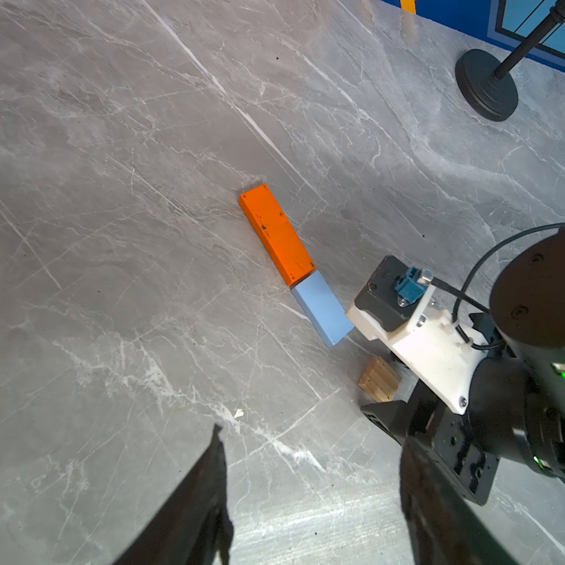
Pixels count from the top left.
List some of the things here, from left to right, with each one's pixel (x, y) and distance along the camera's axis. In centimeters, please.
orange rectangular block: [290, 257], 28.7 cm
light blue block: [316, 298], 28.6 cm
black round-base stand: [494, 99], 48.0 cm

